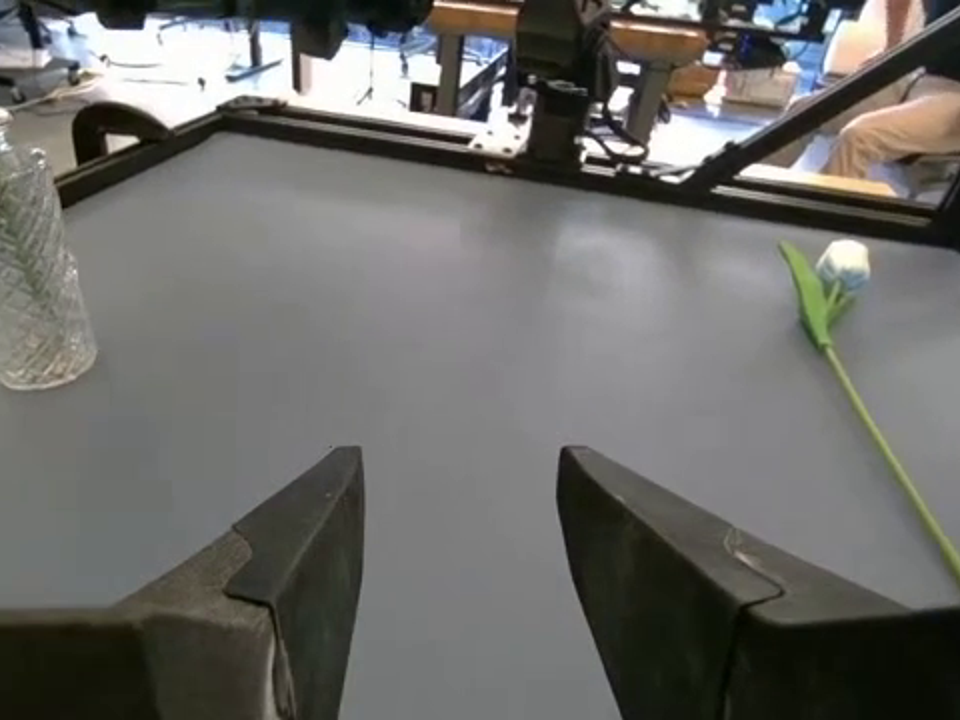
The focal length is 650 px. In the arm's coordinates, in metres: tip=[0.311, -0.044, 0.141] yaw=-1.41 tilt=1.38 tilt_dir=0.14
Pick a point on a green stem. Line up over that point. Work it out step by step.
Green stem: at (949, 551)
Spot straight below the gripper: below the image
Gap right in the image ≈ 0.248 m
Gap up in the image ≈ 0.121 m
Image right, in the arm's axes = (cos(yaw), sin(yaw)) = (cos(-1.41), sin(-1.41)) = (0.160, -0.987)
Image up, in the arm's axes = (-sin(yaw), cos(yaw)) = (0.987, 0.160)
Move = gap right · image right + gap up · image up = 0.248 · (0.160, -0.987) + 0.121 · (0.987, 0.160) = (0.159, -0.225) m
Goal = tip + move = (0.311, -0.044) + (0.159, -0.225) = (0.470, -0.269) m
Distance to move = √(0.159² + (-0.225)²) = 0.276 m
Lined up before the move (within 0.02 m)? 0.276 ≥ 0.02, so no
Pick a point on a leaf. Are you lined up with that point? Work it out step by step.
Leaf: at (811, 299)
Spot straight below the gripper: below the image
Gap right in the image ≈ 0.288 m
Gap up in the image ≈ 0.330 m
Image right, in the arm's axes = (cos(yaw), sin(yaw)) = (cos(-1.41), sin(-1.41)) = (0.160, -0.987)
Image up, in the arm's axes = (-sin(yaw), cos(yaw)) = (0.987, 0.160)
Move = gap right · image right + gap up · image up = 0.288 · (0.160, -0.987) + 0.330 · (0.987, 0.160) = (0.372, -0.231) m
Goal = tip + move = (0.311, -0.044) + (0.372, -0.231) = (0.683, -0.275) m
Distance to move = √(0.372² + (-0.231)²) = 0.438 m
Lined up (within 0.02 m)? 0.438 ≥ 0.02, so no
